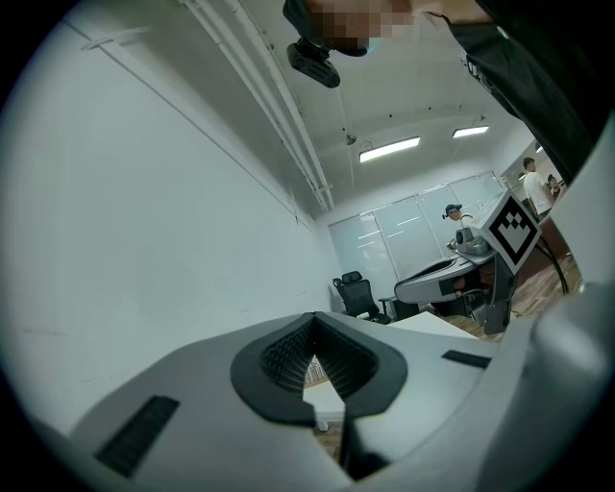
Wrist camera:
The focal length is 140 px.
Q: Distance from point (438, 183) to point (330, 258) (inches)? No need to be exact.
A: 124 inches
Q: Point (330, 258) is how far from the camera (inches)? No need to be exact.
A: 121 inches
Q: Point (195, 234) is how far from point (259, 131) (inches)? No need to be exact.
A: 77 inches
Q: Depth ordering question: point (438, 183) in front of point (195, 234) relative to the camera? (Y/N)
A: N
Q: how far away is point (230, 143) from the camera in this shot
Measure in inches. No need to be exact.
A: 38 inches
Q: As seen in the photo, which lies farther from the camera: point (229, 124) or point (194, 319)?
A: point (229, 124)
